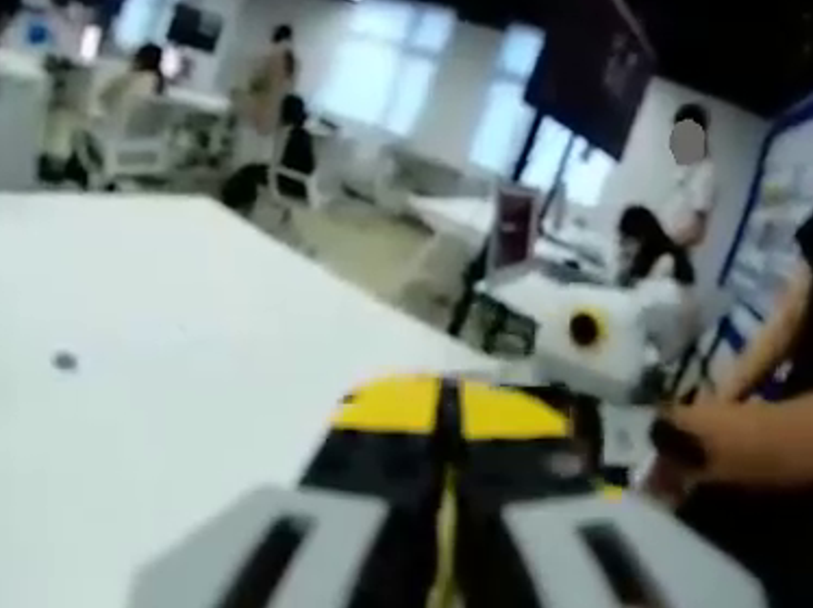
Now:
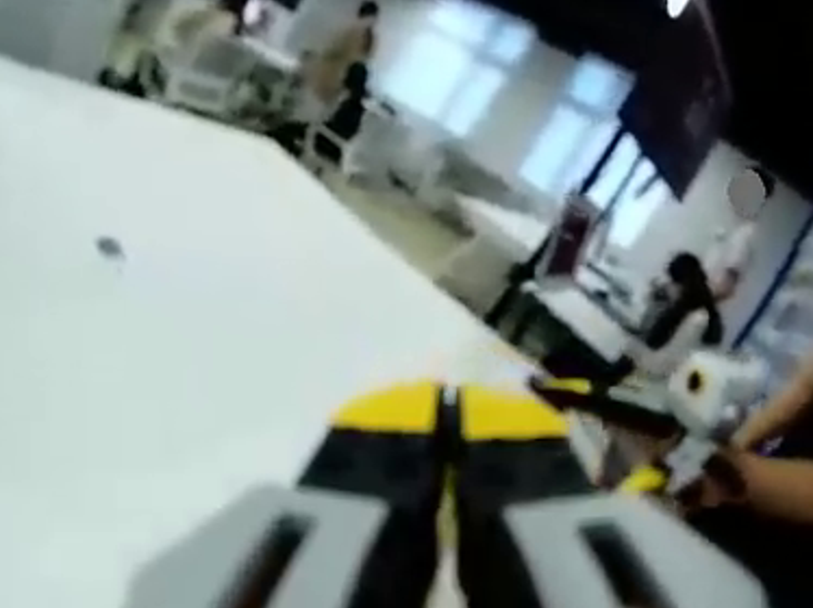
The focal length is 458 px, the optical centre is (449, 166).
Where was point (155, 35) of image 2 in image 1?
[85, 108]
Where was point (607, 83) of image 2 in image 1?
[535, 48]
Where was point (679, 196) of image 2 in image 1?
[617, 157]
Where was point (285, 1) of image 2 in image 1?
[202, 44]
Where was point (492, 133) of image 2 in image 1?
[434, 124]
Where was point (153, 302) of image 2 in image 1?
[114, 401]
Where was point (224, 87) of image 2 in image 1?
[162, 144]
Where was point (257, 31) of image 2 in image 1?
[181, 81]
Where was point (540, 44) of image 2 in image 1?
[462, 25]
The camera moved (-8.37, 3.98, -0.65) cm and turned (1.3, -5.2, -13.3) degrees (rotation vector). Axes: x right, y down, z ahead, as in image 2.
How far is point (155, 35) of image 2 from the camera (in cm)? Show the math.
Same point in image 1: (85, 108)
Lens distortion: too large to triangulate
Depth ~ 247.0 cm
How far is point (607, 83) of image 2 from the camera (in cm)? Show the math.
Same point in image 1: (535, 48)
Lens distortion: too large to triangulate
Depth ~ 438.2 cm
